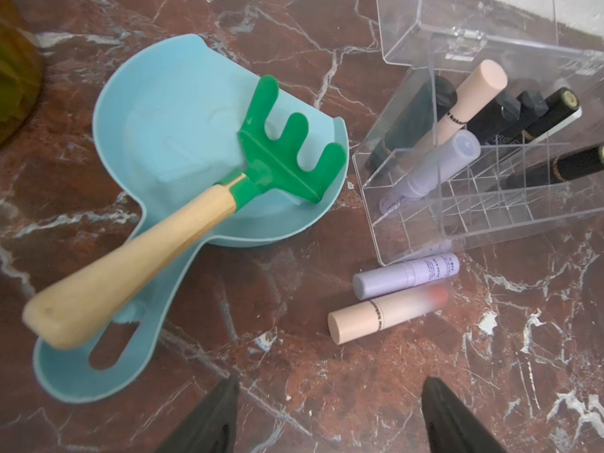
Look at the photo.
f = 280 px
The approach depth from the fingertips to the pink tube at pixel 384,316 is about 71 millimetres.
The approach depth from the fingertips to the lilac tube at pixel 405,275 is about 95 millimetres.
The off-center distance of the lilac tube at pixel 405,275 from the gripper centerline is 53 millimetres to the right.
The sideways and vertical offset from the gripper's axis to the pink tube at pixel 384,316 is 35 millimetres to the right and 32 millimetres down.
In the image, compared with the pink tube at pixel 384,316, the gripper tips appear lower.
